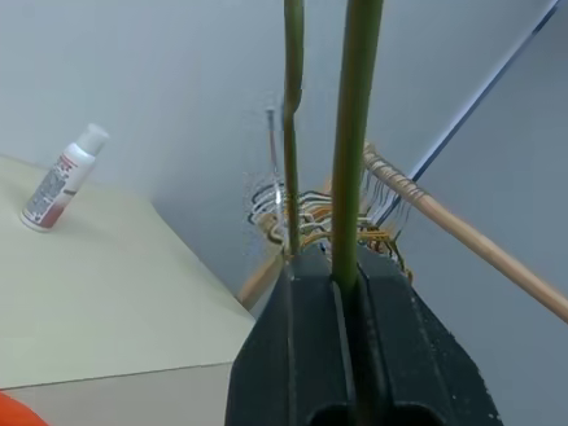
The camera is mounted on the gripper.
Which is further off, the point at (398, 325) or the point at (493, 250)? point at (493, 250)
Which is at a greater distance from the camera, the point at (122, 194) or the point at (61, 387)? point at (122, 194)
What's the depth of the point at (160, 207) in this frame (millimeters)? Just the number. 912
what depth is the point at (400, 179) at
Measure in millimeters. Just the number. 779
depth from camera for the point at (346, 112)
Measure in millimeters. Just the number. 69
Compute the norm of the vector from the point at (160, 207) to the point at (61, 387). Measure in millimeters. Just the number. 552
I need the actual distance from the point at (493, 250) to the point at (346, 112), not the on-screen one. Measure in millimeters. Just the number. 687
